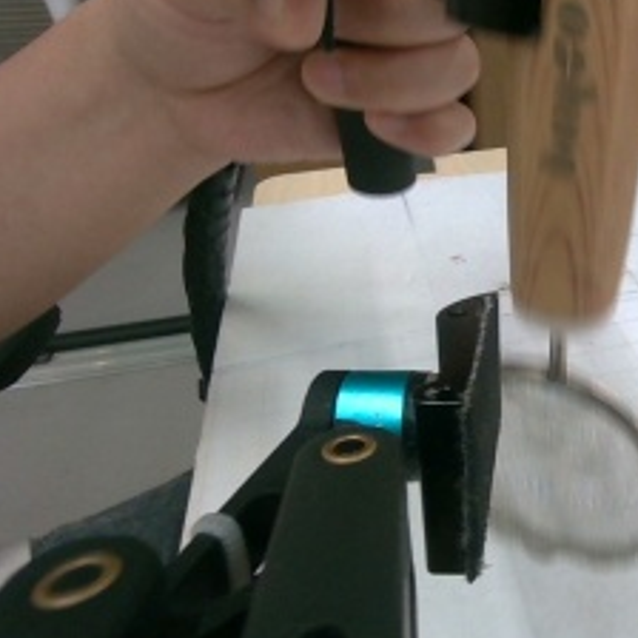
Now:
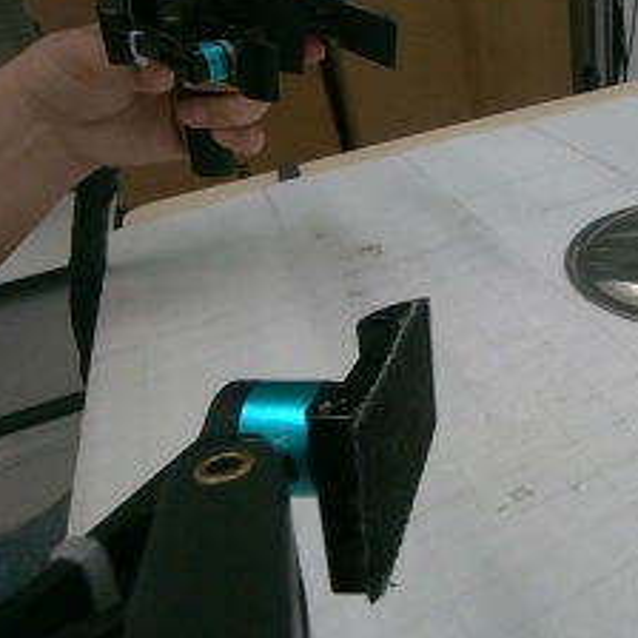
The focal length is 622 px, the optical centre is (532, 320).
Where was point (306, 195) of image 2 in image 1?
[443, 201]
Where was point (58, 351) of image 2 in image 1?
[159, 270]
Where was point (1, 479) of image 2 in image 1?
[99, 387]
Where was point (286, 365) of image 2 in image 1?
hidden
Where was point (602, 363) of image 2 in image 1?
out of view
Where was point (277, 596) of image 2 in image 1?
on the gripper
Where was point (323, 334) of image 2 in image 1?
hidden
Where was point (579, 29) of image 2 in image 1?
out of view
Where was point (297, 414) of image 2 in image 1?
on the gripper
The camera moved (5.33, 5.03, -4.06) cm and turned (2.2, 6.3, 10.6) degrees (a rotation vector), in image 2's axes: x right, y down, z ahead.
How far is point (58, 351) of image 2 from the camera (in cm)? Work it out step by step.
In image 1: (159, 270)
Lens distortion: small
Without the rotation = (159, 270) rotated by (-2.2, -6.3, -10.6) degrees = (59, 372)
Parallax in y = 372 - 351 = 21 px
Pixels from centre = 372 - 320 = 52 px
Depth = (focal length × move down - pixels from centre × move ahead) / parallax = (622 × 5.03 - 52 × (-4.06)) / 21 = (3128.66 - (-211.12)) / 21 = 3339.78 / 21 = 159.0 cm
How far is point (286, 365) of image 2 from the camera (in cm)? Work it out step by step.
In image 1: hidden, so can't triangulate
Depth by eye ≈ 32.3 cm
